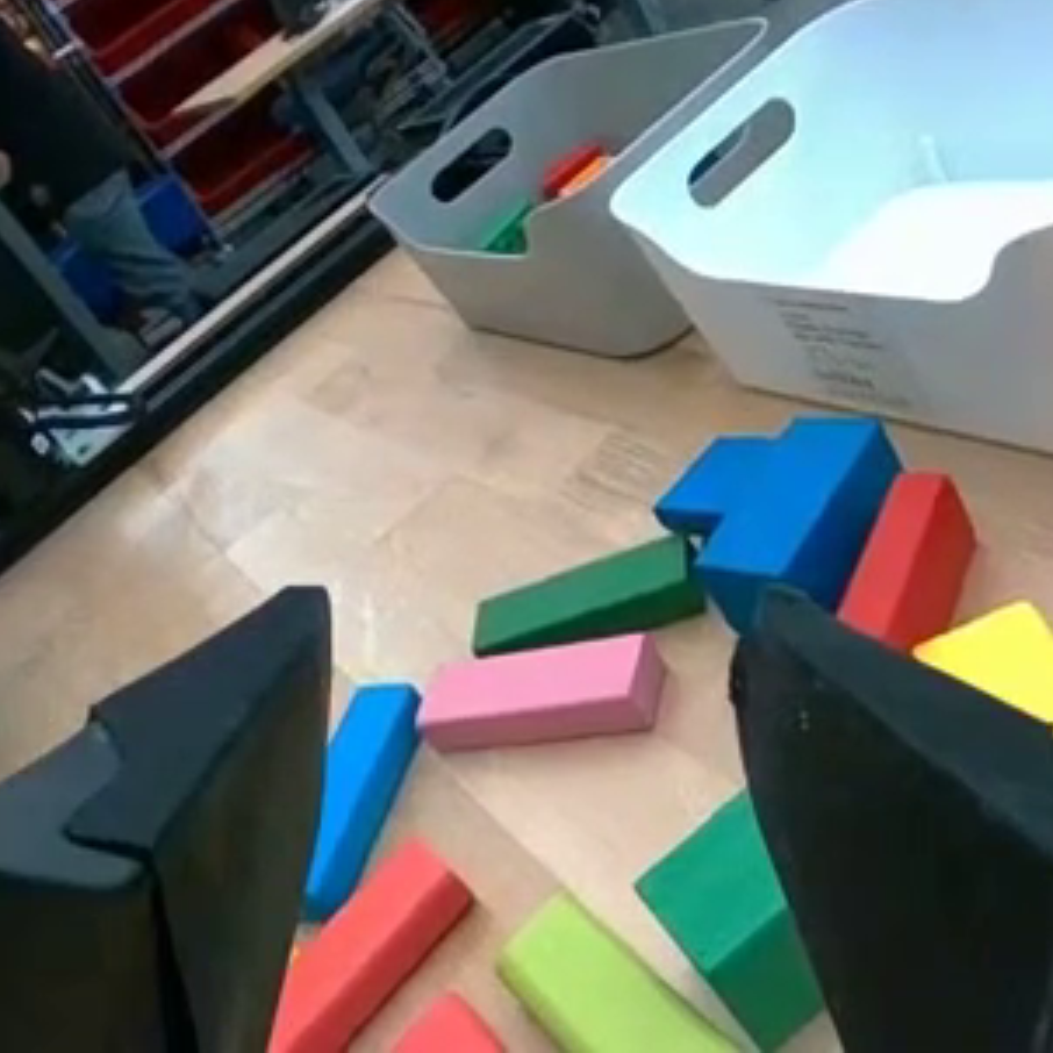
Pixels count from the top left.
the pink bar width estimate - 2.5 cm
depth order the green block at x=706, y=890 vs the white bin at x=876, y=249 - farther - The white bin
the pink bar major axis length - 7.7 cm
